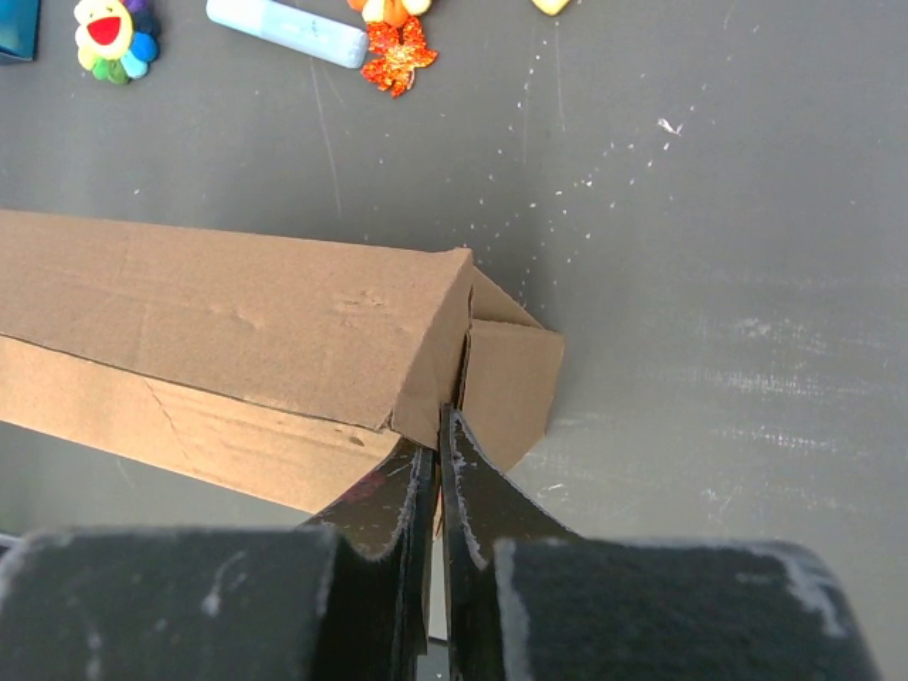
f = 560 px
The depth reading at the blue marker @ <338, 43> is 34.0 cm.
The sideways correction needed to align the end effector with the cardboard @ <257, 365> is 4.5 cm to the left.
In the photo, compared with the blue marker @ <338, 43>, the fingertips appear lower.
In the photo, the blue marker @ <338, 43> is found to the left of the gripper.
